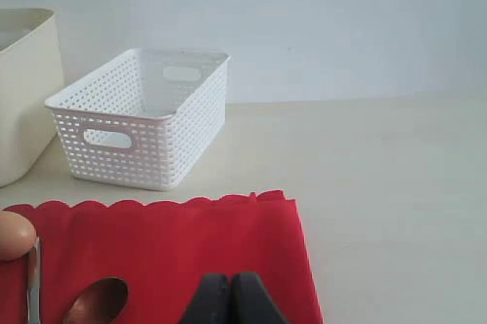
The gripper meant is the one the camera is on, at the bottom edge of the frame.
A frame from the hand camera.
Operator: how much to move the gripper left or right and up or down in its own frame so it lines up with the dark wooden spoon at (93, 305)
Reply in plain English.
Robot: To line the gripper up with the dark wooden spoon at (93, 305) in its own frame, it should move 9.6 centimetres to the left and 14.4 centimetres down.
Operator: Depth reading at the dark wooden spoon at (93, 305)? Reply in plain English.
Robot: The camera sees the dark wooden spoon at (93, 305) at a depth of 36.1 centimetres.
